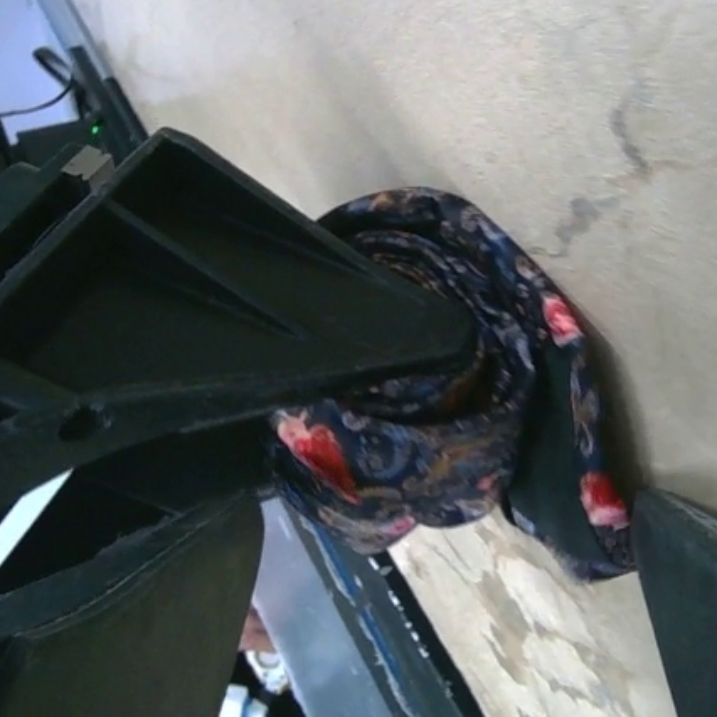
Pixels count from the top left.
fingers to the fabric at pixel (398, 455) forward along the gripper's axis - 0.006 m.
